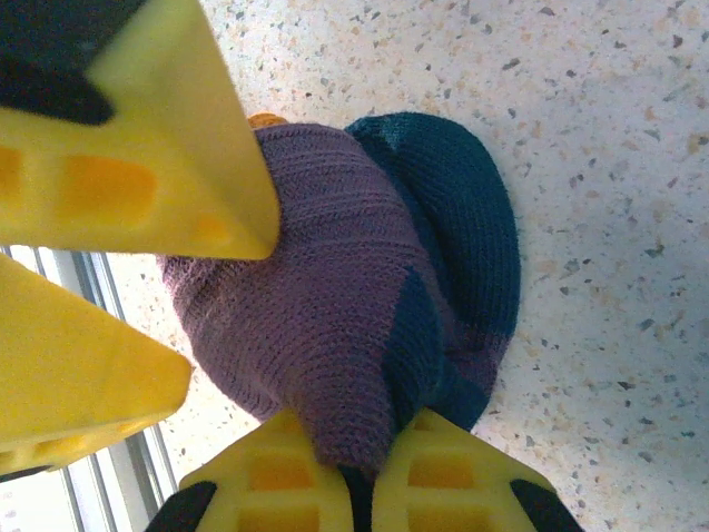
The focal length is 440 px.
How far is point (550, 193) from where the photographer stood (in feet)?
0.36

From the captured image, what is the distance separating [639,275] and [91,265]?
0.764 ft

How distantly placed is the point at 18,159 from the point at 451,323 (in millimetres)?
87

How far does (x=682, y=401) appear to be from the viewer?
9.8 centimetres

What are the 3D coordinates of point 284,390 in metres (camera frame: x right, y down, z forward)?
(-0.013, 0.023, 0.081)

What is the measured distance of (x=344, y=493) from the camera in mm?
60

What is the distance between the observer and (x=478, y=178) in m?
0.11

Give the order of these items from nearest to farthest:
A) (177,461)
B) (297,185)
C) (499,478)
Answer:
1. (499,478)
2. (297,185)
3. (177,461)

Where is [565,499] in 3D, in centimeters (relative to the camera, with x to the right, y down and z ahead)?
(5.5, 6.0, 11.0)

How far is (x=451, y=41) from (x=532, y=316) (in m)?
0.08

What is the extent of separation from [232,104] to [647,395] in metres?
0.11

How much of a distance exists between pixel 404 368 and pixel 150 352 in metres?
0.07

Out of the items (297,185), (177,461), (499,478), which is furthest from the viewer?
(177,461)

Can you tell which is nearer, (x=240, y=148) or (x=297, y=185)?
(x=240, y=148)

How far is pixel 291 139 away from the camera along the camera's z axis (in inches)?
3.94

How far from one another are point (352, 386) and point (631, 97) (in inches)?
3.68

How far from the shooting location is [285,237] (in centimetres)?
8.7

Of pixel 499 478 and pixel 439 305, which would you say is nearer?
pixel 499 478

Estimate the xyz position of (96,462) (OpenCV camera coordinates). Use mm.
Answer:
(-131, 99, 218)

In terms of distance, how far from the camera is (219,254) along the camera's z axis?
0.07 metres

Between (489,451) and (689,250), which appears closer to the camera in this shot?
(489,451)

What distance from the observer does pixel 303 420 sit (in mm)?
74

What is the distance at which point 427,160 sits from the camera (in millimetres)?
107
